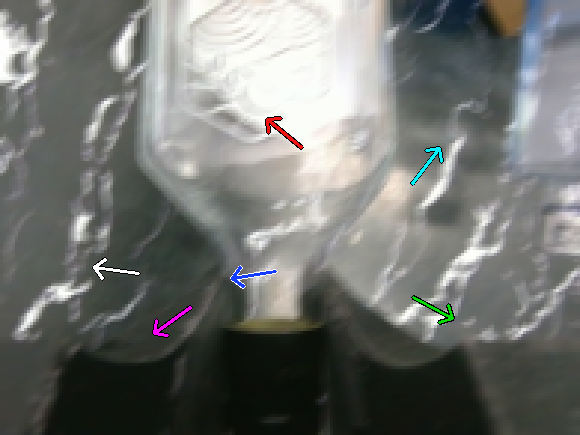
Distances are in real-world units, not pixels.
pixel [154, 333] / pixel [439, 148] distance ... 8 inches.
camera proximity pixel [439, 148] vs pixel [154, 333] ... Pixel [154, 333].
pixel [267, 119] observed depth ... 4 inches.
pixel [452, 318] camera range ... 10 inches.
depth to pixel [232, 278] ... 4 inches.
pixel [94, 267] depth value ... 9 inches.
